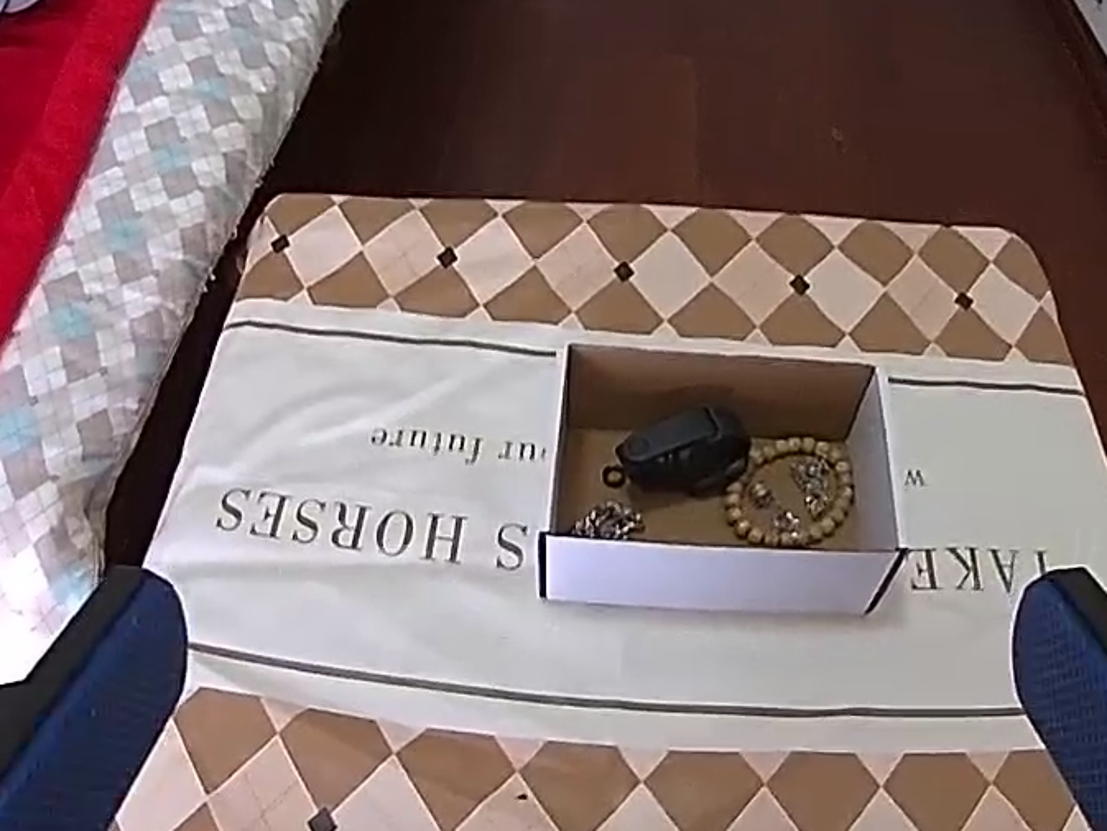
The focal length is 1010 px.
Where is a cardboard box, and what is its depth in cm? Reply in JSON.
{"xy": [683, 561], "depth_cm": 47.5}
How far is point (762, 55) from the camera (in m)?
1.691
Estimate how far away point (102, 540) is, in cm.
58.8
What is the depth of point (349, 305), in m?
0.655
